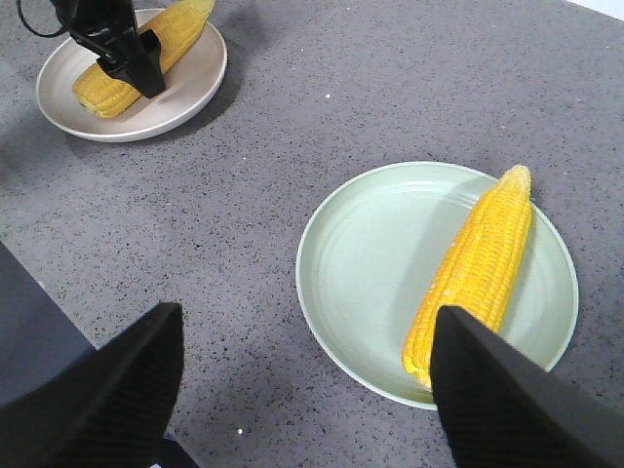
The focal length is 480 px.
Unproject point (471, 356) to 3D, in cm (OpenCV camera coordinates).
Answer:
(3.2, 2.8, 9.8)

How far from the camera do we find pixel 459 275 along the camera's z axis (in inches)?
12.45

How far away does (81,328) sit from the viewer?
36.9 centimetres

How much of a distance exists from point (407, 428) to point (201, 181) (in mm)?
265

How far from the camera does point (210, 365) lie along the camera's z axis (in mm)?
343

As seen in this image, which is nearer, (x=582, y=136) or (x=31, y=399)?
(x=31, y=399)

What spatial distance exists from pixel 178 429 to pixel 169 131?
27.9cm

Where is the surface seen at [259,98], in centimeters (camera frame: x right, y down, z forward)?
(-5.3, -12.3, 49.4)

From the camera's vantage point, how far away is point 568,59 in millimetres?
489

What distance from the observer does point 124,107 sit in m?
0.479

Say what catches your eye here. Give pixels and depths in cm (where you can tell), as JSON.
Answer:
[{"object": "dark panel", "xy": [29, 332]}, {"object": "pale green plate", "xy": [370, 253], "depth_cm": 37.5}]

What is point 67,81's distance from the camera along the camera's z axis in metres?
0.511

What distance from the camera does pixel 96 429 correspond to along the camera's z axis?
0.243 ft

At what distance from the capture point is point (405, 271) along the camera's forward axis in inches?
14.43

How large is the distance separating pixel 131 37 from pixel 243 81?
0.420ft

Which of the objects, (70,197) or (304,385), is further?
(70,197)

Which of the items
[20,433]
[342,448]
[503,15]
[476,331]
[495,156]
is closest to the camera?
[20,433]

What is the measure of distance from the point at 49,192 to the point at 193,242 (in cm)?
15.4
